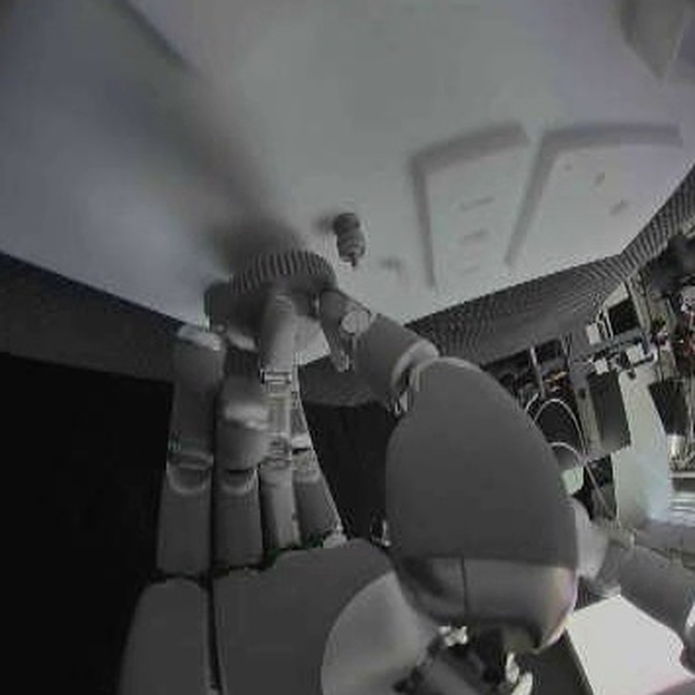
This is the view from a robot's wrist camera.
What's the z-distance of the peg seen at (349, 233) from the camera, in centimetres? Use a full sentence.
Answer: The peg seen at (349, 233) has a depth from the camera of 11.9 cm.
Could you estimate how far the surface at (206, 204) is from the camera, in centimetres? Use a full sentence.
Answer: In this image, the depth of the surface at (206, 204) is roughly 9.5 cm.
Does the surface at (202, 210) appear deeper in the image than the surface at (558, 296)?
Answer: No.
From this vantage point, how far off is the surface at (157, 171), in centimetres? Answer in a sentence.
Answer: The distance from the camera to the surface at (157, 171) comes out to 7.4 cm.
Depth-wise, which is further back, the surface at (138, 284) or the surface at (414, 247)? Use a full sentence.
Answer: When the surface at (138, 284) and the surface at (414, 247) are compared by camera distance, the farther is the surface at (414, 247).
Give me the range from the camera to the surface at (320, 202). (Unit: centimetres) Use a full sentence.
Answer: In camera coordinates, the surface at (320, 202) has a depth of 11.3 cm.
